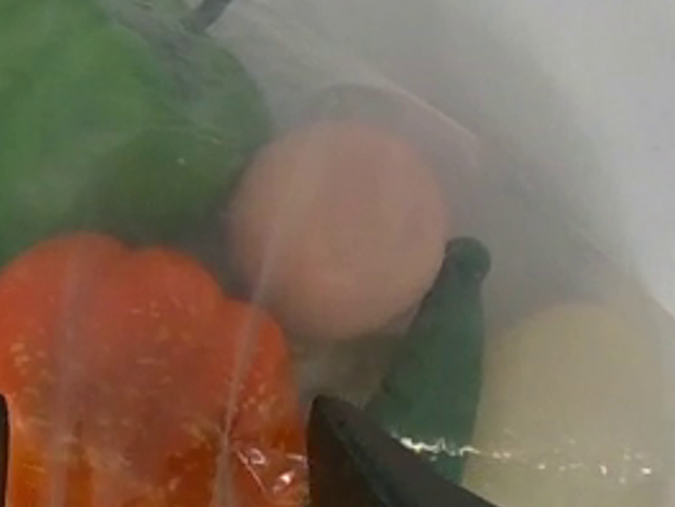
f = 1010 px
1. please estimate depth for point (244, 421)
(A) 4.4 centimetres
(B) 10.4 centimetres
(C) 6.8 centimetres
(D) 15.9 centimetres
(D)
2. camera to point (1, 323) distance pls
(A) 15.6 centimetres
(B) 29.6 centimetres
(A)
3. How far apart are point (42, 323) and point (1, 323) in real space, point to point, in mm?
7 millimetres
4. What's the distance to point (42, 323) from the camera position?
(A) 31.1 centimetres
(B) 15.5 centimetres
(B)
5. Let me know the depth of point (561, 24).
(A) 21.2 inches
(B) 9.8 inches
(B)
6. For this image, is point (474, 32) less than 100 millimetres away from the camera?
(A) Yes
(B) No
(B)
